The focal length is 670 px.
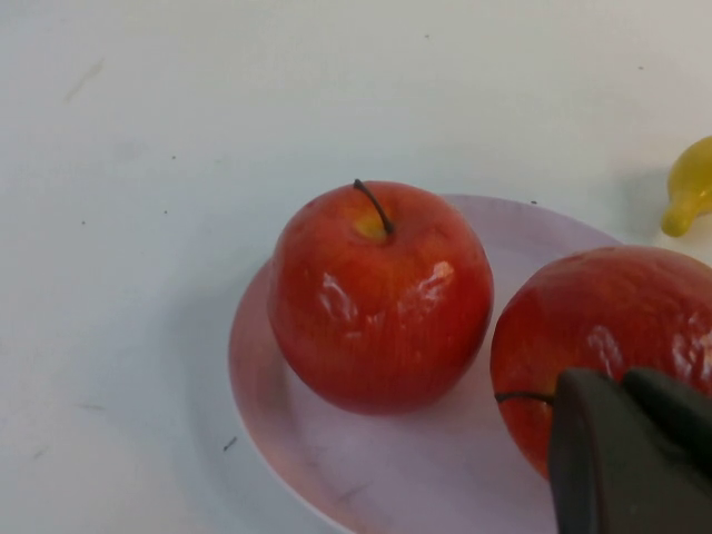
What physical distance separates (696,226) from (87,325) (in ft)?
0.953

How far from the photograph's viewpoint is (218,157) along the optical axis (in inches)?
14.79

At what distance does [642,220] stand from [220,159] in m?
0.224

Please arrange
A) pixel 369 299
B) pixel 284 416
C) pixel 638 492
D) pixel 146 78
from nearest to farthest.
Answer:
pixel 638 492 < pixel 369 299 < pixel 284 416 < pixel 146 78

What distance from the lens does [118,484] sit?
22.9cm

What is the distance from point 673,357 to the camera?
17.1 cm

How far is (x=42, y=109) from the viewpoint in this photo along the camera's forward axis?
0.408m

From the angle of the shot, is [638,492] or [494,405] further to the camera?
[494,405]

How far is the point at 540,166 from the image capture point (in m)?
0.376

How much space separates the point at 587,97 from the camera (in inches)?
17.17

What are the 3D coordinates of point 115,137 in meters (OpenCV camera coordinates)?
(-0.135, -0.083, 0.388)

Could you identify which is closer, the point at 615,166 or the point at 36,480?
the point at 36,480

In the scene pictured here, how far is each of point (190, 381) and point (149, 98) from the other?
229mm

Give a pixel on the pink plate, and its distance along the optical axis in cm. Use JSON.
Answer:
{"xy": [389, 468], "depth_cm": 23.3}

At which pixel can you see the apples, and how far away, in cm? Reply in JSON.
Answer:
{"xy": [378, 294], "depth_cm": 20.6}

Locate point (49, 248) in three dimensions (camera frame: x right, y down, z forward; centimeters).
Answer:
(-14.1, -1.6, 31.6)

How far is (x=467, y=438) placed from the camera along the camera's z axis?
243 mm

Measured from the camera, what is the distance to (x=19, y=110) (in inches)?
16.01

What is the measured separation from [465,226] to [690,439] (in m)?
0.155
